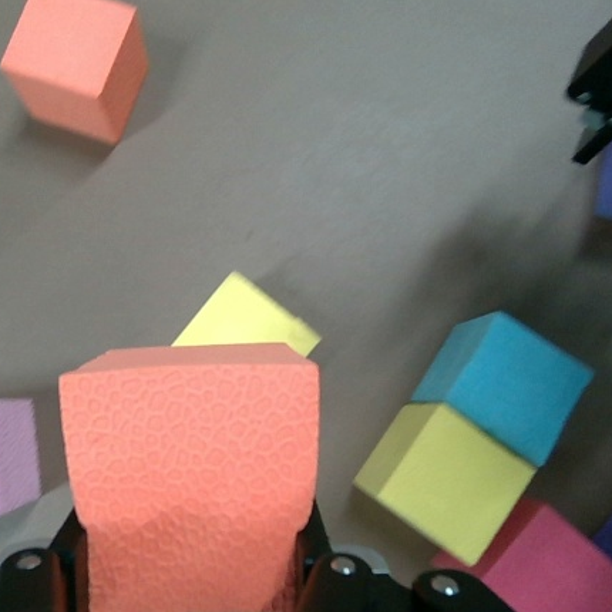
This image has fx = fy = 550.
From the image, the width of the yellow block located at [436, 470] is estimated at 7.5 centimetres.
From the viewpoint of this photo, the yellow block located at [436, 470] is 28.1 centimetres away.
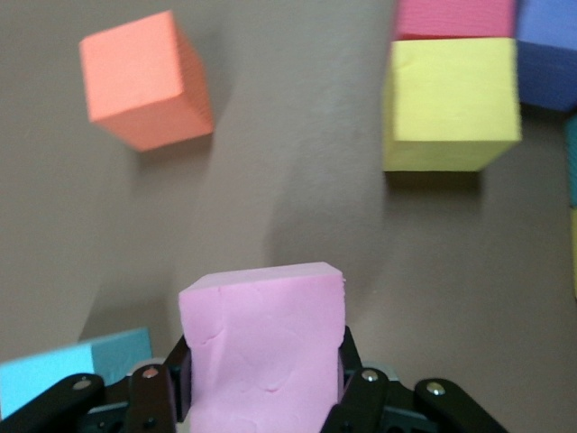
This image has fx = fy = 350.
From the image, the width of the orange block located at [145, 83] is estimated at 8.6 centimetres.
From the viewpoint of this photo, the yellow foam cube located at [452, 116] is 18.8 centimetres away.
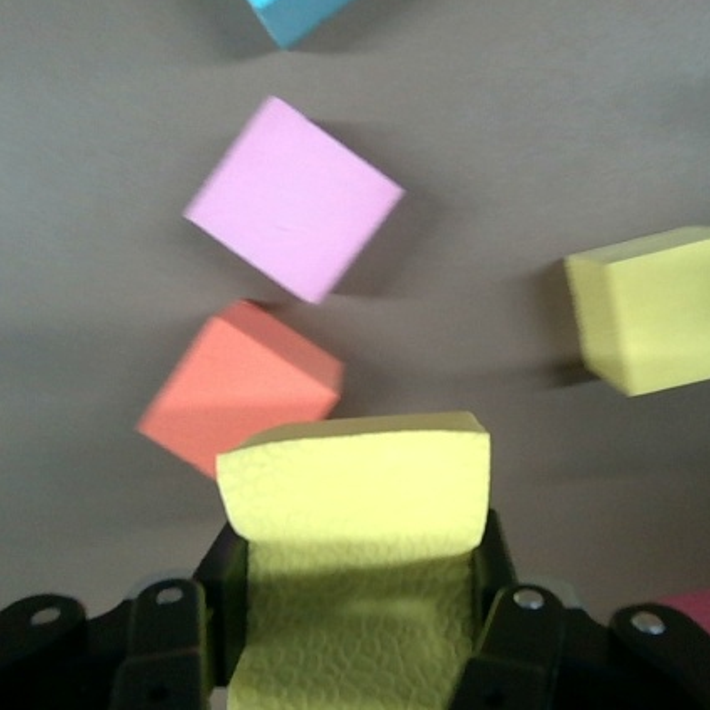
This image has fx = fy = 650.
From the viewpoint of this photo, the yellow block located at [358, 512] is 13.7 centimetres away.
